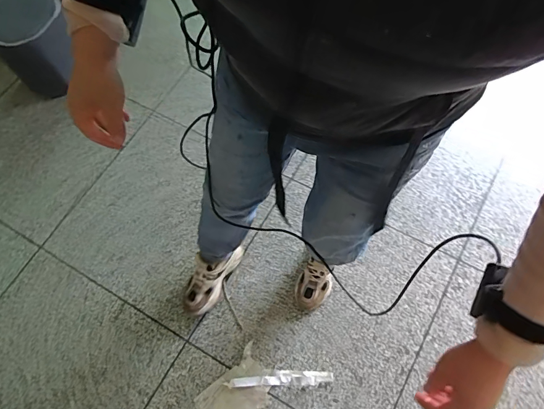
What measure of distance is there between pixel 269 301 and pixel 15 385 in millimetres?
776

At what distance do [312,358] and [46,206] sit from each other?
3.316 ft

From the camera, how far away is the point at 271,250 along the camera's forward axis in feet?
3.943

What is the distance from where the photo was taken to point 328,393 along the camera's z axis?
1021 mm

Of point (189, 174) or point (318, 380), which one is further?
point (189, 174)

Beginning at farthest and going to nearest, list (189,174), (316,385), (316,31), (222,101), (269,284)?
(189,174), (269,284), (316,385), (222,101), (316,31)

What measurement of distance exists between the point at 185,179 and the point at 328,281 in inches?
23.55

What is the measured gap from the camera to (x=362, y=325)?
1100 millimetres

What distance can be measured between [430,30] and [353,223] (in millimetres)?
473

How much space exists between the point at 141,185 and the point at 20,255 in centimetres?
44.8

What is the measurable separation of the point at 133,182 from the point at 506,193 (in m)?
1.271

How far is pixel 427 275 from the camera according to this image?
1165mm

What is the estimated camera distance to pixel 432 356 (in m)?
1.055

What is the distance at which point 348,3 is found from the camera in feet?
0.619

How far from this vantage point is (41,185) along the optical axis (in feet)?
4.339

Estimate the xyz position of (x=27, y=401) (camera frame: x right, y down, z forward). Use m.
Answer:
(-0.701, 0.568, 1.041)

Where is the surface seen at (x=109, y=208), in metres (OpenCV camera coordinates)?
(-0.553, 0.018, 1.289)

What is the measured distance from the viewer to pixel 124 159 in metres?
1.365

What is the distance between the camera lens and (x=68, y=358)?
108.6 centimetres

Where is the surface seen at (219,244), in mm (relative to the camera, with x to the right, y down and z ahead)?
(-133, 103, 950)

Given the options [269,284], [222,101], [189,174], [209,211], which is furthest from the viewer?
[189,174]

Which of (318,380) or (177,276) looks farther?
(177,276)
